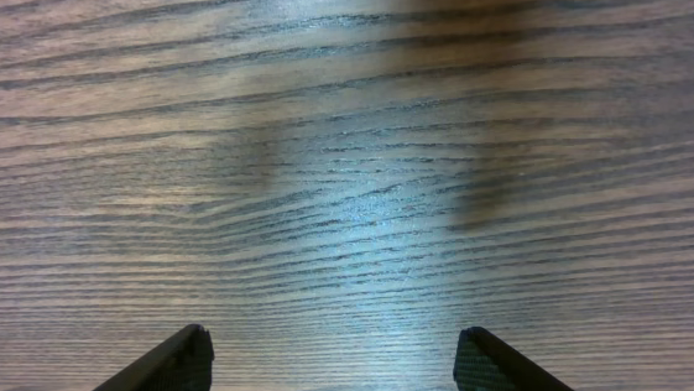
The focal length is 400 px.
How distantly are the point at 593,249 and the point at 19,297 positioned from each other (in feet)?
0.656

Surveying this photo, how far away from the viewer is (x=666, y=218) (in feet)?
0.339

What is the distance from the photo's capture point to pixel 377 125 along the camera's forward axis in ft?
0.322

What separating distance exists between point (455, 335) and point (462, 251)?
0.119 feet

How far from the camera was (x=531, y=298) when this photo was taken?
0.402 feet

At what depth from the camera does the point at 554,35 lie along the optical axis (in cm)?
8.4

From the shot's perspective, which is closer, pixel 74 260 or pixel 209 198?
pixel 209 198

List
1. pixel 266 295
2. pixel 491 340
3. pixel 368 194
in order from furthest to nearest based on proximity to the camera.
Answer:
pixel 266 295 > pixel 368 194 > pixel 491 340

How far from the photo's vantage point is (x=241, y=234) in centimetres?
12.1

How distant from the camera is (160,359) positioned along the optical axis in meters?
0.072

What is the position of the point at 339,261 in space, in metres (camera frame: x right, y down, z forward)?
(-0.002, 0.020, 0.122)

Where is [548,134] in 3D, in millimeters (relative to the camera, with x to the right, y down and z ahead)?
(47, -14, 95)

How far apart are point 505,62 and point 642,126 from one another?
0.115ft

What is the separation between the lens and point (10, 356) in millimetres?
174

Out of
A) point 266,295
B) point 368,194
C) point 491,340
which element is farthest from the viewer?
point 266,295

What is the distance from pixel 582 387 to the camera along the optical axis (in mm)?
142

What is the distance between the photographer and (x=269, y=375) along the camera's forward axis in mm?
159

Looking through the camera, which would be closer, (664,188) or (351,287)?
(664,188)

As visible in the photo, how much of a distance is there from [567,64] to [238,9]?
0.072 m

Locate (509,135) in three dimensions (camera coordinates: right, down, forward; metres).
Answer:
(0.038, -0.014, 0.096)

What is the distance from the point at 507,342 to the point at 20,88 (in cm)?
16.2

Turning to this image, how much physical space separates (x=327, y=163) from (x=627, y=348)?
0.113m
